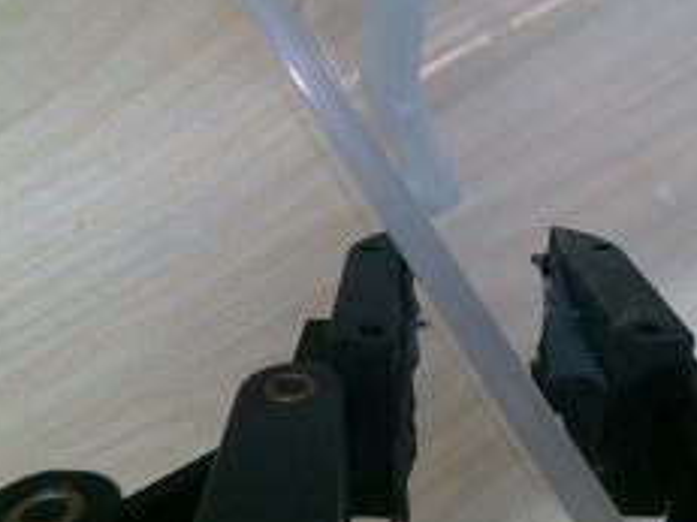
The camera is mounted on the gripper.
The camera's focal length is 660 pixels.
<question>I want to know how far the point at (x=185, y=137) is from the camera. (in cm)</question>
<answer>Roughly 19 cm from the viewpoint.</answer>
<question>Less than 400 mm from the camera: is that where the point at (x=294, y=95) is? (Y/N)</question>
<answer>Y</answer>
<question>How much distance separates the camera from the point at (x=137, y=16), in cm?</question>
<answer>Close to 20 cm.</answer>
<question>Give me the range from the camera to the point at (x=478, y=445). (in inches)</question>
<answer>Its depth is about 7 in.</answer>
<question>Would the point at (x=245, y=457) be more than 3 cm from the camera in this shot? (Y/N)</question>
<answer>Y</answer>
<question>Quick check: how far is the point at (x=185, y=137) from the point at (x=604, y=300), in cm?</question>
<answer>My estimate is 14 cm.</answer>
